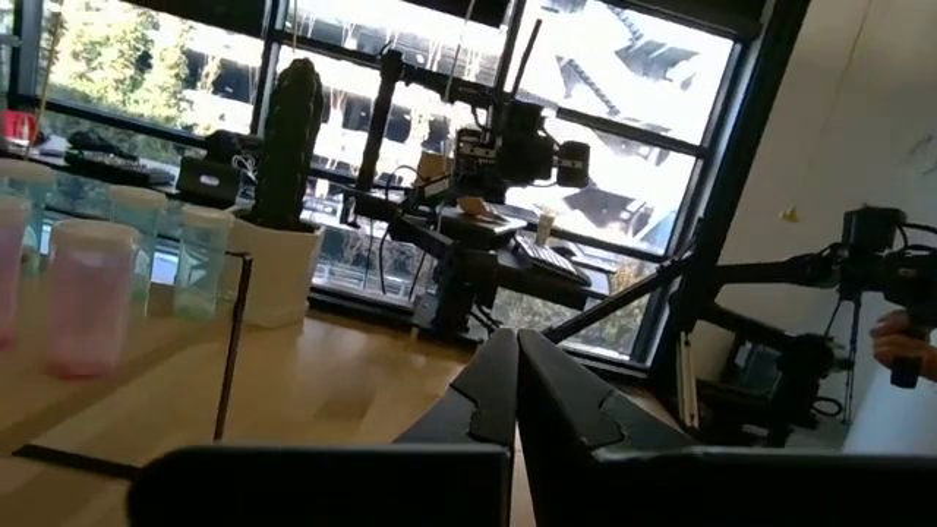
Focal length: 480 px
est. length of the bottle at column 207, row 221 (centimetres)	6
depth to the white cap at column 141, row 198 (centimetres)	27
